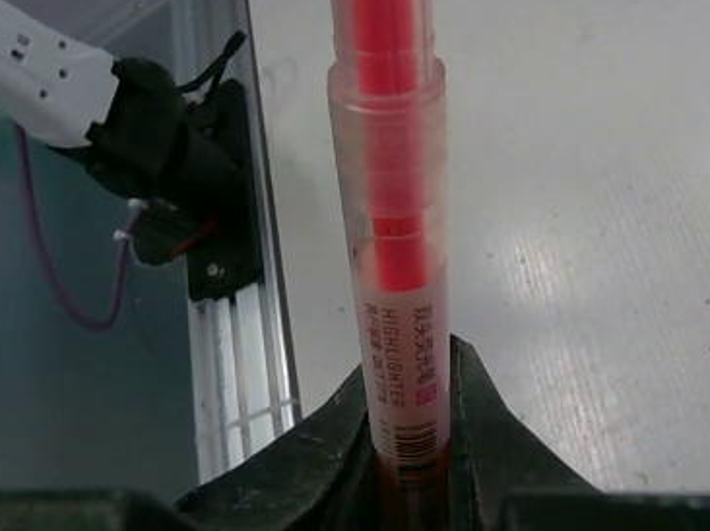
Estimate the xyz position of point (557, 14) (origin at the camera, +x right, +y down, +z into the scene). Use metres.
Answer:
(0.142, -0.176, 0.521)

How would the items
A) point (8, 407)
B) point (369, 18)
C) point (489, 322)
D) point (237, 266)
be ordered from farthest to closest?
point (8, 407) → point (237, 266) → point (489, 322) → point (369, 18)

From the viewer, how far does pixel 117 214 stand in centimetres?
74.2

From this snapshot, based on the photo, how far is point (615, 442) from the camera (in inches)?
16.00

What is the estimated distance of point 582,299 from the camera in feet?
1.457

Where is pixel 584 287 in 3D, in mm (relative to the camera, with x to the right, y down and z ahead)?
(138, 13, 446)

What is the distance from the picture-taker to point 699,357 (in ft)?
1.292

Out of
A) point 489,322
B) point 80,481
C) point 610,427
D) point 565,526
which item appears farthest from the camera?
point 80,481

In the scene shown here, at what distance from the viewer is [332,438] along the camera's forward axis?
0.094m

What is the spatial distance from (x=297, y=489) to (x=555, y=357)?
1.269 ft

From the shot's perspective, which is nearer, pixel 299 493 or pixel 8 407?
pixel 299 493

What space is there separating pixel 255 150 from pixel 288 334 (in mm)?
168

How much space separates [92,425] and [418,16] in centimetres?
66.3

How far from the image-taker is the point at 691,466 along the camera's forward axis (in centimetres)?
37.9

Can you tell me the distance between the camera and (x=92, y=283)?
2.396 feet

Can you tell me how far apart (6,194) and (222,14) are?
0.323 metres

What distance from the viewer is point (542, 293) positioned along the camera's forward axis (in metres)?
0.462

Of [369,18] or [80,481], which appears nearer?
[369,18]

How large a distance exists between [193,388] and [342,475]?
54.2 centimetres

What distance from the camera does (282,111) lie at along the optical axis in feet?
2.155

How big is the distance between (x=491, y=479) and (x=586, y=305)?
38.2 centimetres

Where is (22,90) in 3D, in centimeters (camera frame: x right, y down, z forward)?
(-19.9, -10.6, 48.6)

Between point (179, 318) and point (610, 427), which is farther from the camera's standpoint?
point (179, 318)
